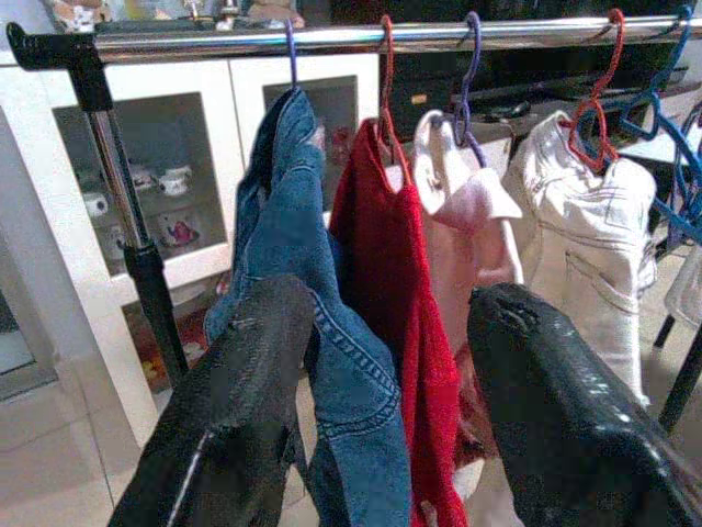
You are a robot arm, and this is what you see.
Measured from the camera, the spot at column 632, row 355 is 38.5 centimetres away.
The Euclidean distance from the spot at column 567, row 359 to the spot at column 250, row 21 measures 95.2 centimetres.
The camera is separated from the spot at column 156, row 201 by 92.8 centimetres.
